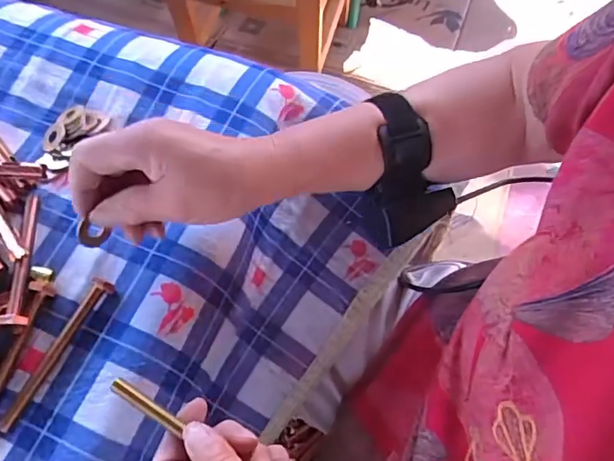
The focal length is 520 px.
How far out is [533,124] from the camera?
1.174 feet

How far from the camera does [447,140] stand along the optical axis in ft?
1.17

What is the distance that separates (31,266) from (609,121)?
0.35 metres

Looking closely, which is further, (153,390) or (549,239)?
(153,390)

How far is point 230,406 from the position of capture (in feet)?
1.34

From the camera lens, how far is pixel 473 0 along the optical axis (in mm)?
1173

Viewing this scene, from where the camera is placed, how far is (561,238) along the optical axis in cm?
24.7

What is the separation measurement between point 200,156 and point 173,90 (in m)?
0.15

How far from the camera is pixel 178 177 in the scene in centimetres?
30.3

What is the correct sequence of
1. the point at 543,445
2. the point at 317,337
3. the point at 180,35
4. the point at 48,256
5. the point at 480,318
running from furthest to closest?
the point at 180,35 → the point at 317,337 → the point at 48,256 → the point at 480,318 → the point at 543,445

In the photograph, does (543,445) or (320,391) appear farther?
(320,391)

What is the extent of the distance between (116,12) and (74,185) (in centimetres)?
98.9

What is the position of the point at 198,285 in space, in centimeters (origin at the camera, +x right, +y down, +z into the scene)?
(-7.6, 3.9, 36.8)

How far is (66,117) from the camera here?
0.41 meters

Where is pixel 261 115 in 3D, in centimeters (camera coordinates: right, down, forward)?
(-3.7, -9.3, 42.3)

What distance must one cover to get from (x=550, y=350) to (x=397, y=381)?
7.34 inches

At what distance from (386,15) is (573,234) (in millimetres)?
1018

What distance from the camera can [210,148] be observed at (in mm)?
307

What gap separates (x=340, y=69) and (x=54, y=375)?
909 mm

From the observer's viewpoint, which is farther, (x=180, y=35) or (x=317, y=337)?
(x=180, y=35)

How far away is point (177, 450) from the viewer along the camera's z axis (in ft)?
0.98

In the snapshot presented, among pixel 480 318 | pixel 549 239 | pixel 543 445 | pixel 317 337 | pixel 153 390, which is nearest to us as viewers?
pixel 543 445

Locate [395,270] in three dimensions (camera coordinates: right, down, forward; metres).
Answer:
(0.075, 0.034, 0.442)
